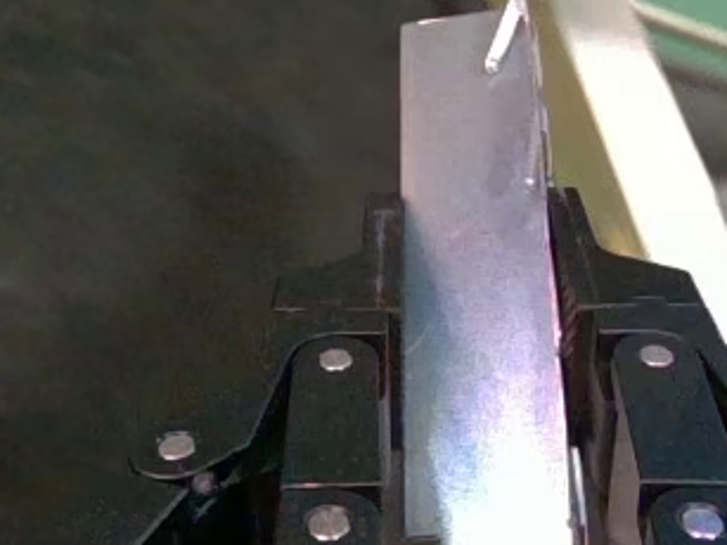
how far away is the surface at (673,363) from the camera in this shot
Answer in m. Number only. 0.120
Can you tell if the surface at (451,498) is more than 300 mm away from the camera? no
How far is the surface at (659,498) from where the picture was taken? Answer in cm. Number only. 9.8
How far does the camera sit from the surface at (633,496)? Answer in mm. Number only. 104
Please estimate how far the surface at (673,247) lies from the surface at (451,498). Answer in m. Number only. 0.357
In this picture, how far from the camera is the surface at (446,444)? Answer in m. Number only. 0.145
